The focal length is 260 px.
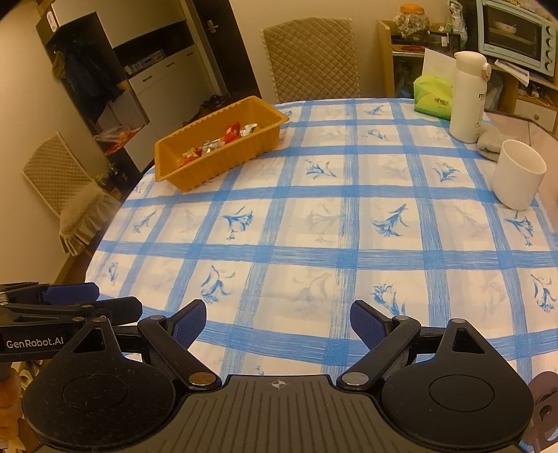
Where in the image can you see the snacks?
[216,143]

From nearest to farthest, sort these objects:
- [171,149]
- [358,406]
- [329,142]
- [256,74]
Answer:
[358,406] < [329,142] < [171,149] < [256,74]

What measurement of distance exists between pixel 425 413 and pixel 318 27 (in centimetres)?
130.7

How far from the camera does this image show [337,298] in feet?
0.937

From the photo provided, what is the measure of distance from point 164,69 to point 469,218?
2.831 metres

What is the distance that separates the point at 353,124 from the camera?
508 millimetres

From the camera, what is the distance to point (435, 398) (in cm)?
4.4

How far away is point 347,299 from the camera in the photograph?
0.281 m

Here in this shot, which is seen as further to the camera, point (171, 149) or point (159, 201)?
point (171, 149)

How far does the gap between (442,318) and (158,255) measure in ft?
1.373

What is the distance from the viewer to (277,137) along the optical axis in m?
0.485

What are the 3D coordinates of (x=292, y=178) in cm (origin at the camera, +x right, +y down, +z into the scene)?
(2.4, -10.6, 43.5)

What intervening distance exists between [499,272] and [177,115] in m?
2.872

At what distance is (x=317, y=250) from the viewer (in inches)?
13.13

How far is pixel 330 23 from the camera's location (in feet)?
2.765

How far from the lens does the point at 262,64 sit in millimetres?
1253

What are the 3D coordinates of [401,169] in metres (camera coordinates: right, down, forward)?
(0.205, -0.119, 0.389)

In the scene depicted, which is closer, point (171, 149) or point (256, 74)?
point (171, 149)
